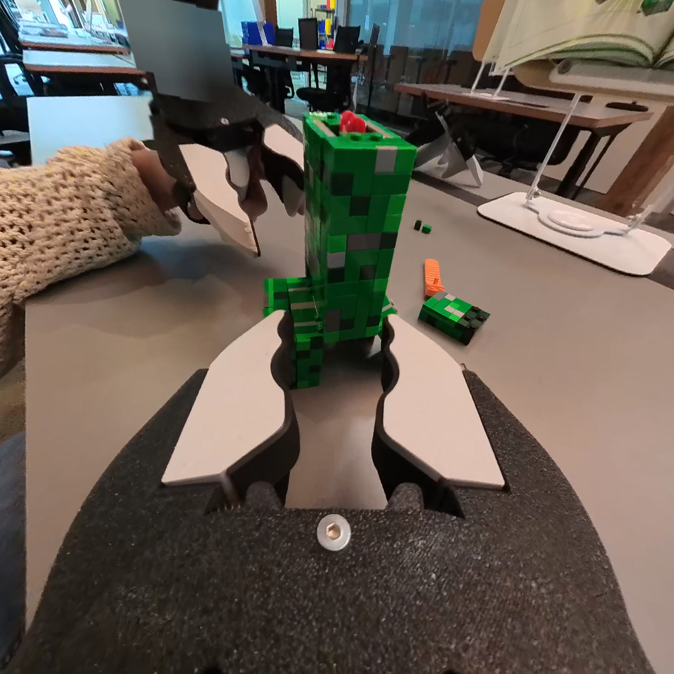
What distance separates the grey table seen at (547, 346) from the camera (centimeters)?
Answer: Around 24.2 centimeters.
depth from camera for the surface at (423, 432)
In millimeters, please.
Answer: Around 72 millimeters.
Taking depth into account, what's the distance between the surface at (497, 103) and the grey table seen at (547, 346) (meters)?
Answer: Around 1.711 meters.
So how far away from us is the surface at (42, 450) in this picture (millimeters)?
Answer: Around 159 millimeters.
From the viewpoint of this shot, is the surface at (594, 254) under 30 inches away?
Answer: Yes.
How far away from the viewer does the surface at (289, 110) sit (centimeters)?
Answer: Around 448.3 centimeters.
